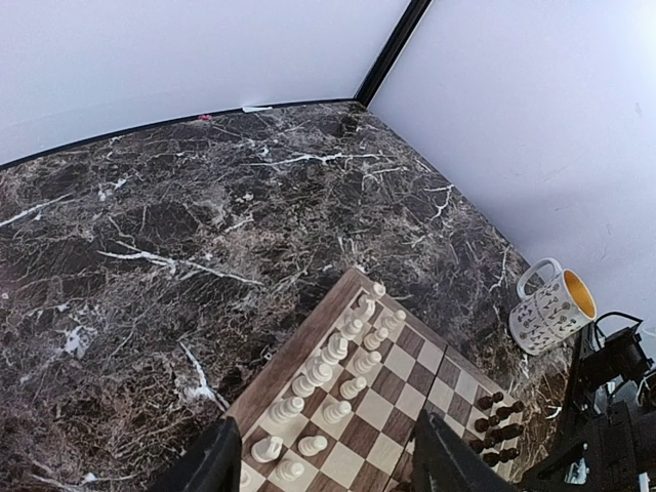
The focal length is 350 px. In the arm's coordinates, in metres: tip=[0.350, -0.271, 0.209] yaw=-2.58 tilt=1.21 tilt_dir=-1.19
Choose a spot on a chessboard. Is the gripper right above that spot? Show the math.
Chessboard: pixel (420, 373)
Where the gripper would land: (222, 478)
Error right in the picture ≈ 0.182 m
Error up in the picture ≈ 0.109 m
Picture right, in the arm's axes = (cos(yaw), sin(yaw)) = (cos(-2.58), sin(-2.58)) = (-0.846, -0.533)
Picture up, in the arm's axes = (-sin(yaw), cos(yaw)) = (0.533, -0.846)
Move = error right × picture right + error up × picture up = 0.182 × (-0.846, -0.533) + 0.109 × (0.533, -0.846) = (-0.096, -0.189) m
Target = tip + move = (0.350, -0.271) + (-0.096, -0.189) = (0.254, -0.460) m
Distance to move = √((-0.096)² + (-0.189)²) = 0.212 m
Lined up (within 0.02 m)? 0.212 ≥ 0.02, so no
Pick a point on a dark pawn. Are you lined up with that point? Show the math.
Dark pawn: pixel (486, 402)
Where the gripper would land: (222, 478)
Error right in the picture ≈ 0.266 m
Error up in the picture ≈ 0.077 m
Picture right, in the arm's axes = (cos(yaw), sin(yaw)) = (cos(-2.58), sin(-2.58)) = (-0.846, -0.533)
Picture up, in the arm's axes = (-sin(yaw), cos(yaw)) = (0.533, -0.846)
Move = error right × picture right + error up × picture up = 0.266 × (-0.846, -0.533) + 0.077 × (0.533, -0.846) = (-0.184, -0.207) m
Target = tip + move = (0.350, -0.271) + (-0.184, -0.207) = (0.166, -0.478) m
Distance to move = √((-0.184)² + (-0.207)²) = 0.277 m
Lined up (within 0.02 m)? 0.277 ≥ 0.02, so no
